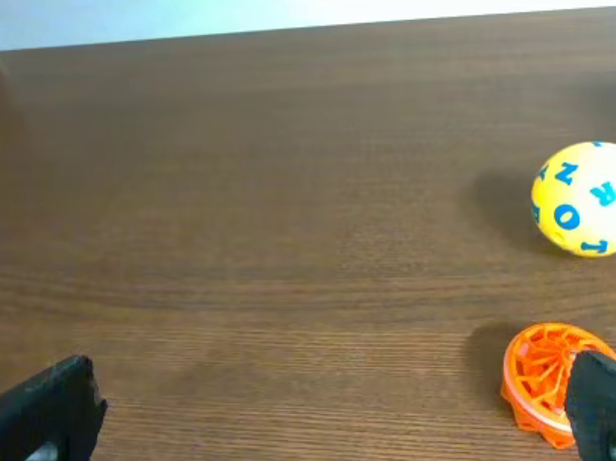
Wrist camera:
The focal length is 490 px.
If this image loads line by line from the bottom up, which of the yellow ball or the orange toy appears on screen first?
the orange toy

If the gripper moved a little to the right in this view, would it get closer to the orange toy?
yes

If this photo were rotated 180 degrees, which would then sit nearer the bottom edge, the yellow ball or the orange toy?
the yellow ball

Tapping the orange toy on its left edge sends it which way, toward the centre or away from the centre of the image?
away from the centre

